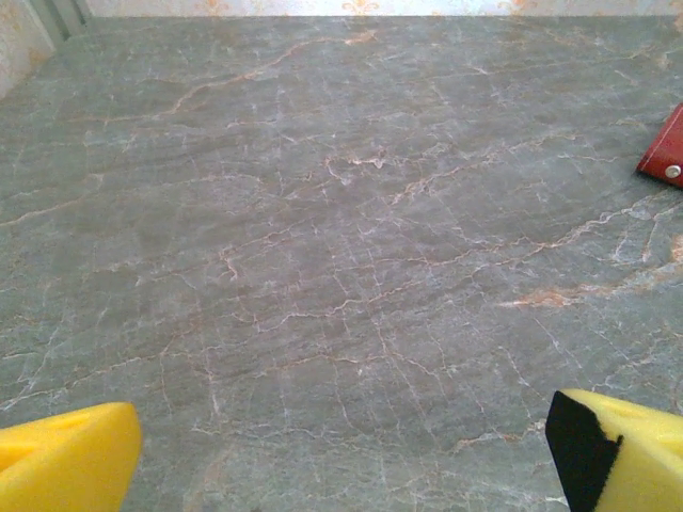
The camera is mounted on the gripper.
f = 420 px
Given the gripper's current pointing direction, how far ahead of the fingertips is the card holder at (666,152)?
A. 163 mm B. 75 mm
A
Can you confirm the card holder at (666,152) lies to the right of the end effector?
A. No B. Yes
B
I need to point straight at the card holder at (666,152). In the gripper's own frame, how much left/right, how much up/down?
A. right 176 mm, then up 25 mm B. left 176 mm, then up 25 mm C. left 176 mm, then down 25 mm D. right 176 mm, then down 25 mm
A
